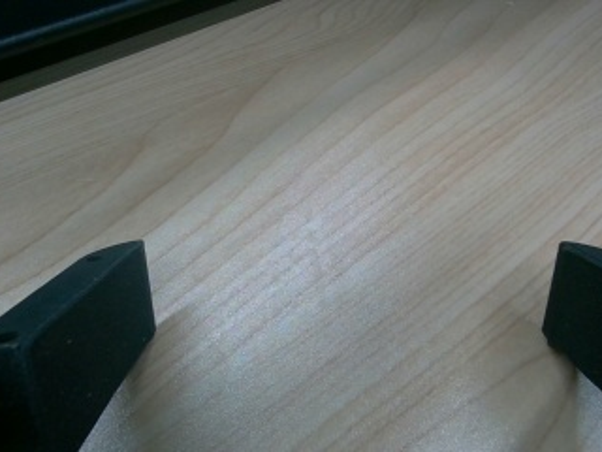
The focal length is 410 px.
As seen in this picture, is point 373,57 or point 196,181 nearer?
point 196,181

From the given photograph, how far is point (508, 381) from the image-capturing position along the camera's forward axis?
8.5 cm

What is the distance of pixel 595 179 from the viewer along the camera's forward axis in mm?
119

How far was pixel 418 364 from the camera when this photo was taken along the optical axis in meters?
0.087

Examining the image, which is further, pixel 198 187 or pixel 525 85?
pixel 525 85

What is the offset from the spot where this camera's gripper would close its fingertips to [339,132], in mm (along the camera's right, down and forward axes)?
(0, -38, 18)

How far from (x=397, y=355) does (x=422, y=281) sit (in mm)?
20

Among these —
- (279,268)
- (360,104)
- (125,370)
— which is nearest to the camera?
(125,370)

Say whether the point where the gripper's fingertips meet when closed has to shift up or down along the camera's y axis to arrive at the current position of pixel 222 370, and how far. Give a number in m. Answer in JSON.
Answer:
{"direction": "down", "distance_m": 0.023}

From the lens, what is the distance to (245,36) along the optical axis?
166mm

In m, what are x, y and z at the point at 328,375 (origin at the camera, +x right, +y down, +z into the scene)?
(0.006, 0.032, 0.086)

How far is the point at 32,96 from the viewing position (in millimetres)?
143

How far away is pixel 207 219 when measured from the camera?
0.111 metres

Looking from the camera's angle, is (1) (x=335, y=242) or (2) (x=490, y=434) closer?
(2) (x=490, y=434)

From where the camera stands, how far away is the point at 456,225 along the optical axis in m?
0.109

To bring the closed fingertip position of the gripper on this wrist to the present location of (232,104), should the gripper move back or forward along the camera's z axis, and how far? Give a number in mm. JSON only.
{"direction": "forward", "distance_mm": 27}

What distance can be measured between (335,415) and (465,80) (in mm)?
126

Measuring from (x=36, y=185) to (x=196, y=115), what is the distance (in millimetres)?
52

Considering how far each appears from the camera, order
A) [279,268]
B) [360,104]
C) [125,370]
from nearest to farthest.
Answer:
1. [125,370]
2. [279,268]
3. [360,104]

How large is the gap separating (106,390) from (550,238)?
4.28 inches

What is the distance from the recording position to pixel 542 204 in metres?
0.113

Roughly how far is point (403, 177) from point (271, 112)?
0.164 ft

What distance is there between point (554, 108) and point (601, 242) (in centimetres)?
5.7

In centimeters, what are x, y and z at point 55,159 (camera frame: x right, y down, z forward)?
(-7.4, -2.0, 12.5)

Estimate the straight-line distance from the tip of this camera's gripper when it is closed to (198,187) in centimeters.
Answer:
4.6

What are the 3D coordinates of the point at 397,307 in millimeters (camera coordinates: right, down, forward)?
(23, 19, 95)

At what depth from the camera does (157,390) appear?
0.084 metres
